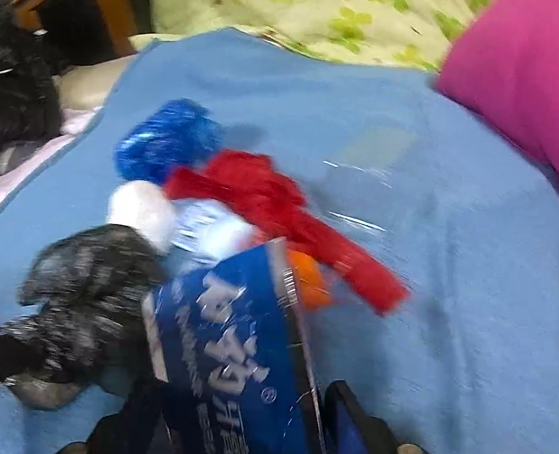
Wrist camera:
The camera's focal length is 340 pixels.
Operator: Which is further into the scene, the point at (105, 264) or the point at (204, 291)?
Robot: The point at (105, 264).
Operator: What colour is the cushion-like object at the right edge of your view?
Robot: Bright pink.
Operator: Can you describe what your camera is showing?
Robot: A dark blue package with white lettering is close to my gripper, with a crumpled black plastic item, something red and other small things lying behind it on a blue cloth.
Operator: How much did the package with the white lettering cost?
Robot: I can't tell its price from the picture.
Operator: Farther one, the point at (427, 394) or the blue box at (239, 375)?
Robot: The point at (427, 394).
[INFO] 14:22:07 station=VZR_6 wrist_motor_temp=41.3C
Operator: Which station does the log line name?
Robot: The log line names station VZR_6.
